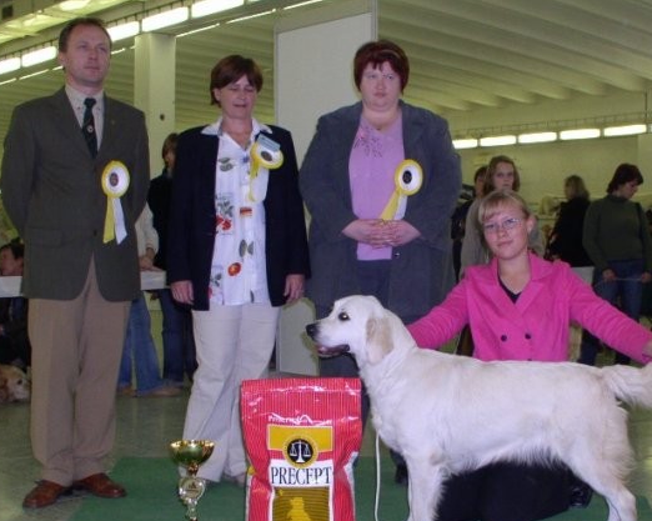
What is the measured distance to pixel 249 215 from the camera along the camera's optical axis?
3654 mm

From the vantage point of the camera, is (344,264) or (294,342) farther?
(294,342)

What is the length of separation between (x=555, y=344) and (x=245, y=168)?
1.34 meters

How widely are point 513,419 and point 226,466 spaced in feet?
4.77

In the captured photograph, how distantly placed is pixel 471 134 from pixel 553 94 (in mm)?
2354

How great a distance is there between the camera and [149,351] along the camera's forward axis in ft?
20.5

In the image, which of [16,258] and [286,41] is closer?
[286,41]

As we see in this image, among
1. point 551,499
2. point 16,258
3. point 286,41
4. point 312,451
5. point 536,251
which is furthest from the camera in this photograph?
point 16,258

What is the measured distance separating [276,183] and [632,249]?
4.21 metres

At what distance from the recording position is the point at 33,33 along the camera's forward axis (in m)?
11.8

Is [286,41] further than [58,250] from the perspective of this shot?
Yes

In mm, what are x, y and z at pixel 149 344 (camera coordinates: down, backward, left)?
(549, -6217, 1158)

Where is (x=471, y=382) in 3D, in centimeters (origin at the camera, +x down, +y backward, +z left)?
(38, -290, -45)

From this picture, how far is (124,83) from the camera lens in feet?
59.0

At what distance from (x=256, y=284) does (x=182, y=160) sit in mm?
551

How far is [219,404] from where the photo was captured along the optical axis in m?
3.71

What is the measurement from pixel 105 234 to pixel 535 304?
1.61 metres

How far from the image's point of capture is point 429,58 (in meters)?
14.5

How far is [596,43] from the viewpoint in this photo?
13.4 metres

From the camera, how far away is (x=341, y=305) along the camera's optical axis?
2939 mm

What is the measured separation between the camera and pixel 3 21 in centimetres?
1142

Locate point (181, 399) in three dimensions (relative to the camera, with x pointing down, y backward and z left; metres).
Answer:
(0.90, -6.11, 0.93)

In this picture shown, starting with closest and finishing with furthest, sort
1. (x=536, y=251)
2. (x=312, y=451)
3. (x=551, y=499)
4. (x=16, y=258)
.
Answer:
(x=312, y=451) < (x=551, y=499) < (x=536, y=251) < (x=16, y=258)
